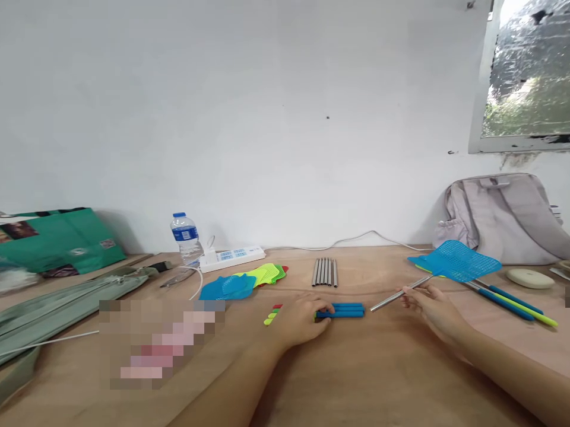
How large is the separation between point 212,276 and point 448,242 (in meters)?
0.64

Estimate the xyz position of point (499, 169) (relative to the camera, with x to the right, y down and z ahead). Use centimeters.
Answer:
(74.5, -20.5, 52.4)

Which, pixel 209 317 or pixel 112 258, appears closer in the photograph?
pixel 209 317

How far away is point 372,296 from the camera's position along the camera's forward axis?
0.39 m

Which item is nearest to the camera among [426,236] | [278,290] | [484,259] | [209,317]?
[484,259]

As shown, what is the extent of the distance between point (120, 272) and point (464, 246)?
3.070 ft

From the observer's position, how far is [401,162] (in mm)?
578

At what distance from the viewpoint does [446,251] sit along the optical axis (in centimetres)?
33.3

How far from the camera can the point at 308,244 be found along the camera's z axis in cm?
71.7

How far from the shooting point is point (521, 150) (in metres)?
0.53

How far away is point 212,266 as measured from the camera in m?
0.65

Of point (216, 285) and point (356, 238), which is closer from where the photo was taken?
point (216, 285)

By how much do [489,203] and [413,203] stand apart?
0.22m

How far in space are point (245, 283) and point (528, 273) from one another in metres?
0.71

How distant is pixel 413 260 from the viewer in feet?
1.65

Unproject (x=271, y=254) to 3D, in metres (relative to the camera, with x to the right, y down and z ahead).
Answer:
(-0.045, 0.200, 0.723)

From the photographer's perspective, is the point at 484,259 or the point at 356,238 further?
the point at 356,238

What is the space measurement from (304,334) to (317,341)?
0.145 ft

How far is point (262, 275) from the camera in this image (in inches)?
21.55

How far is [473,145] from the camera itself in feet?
1.76

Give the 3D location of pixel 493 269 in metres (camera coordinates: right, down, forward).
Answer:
(0.387, 0.140, 0.279)

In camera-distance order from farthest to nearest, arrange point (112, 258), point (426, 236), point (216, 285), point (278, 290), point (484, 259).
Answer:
point (112, 258) > point (426, 236) > point (216, 285) > point (278, 290) > point (484, 259)

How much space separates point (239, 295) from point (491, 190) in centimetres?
85.7
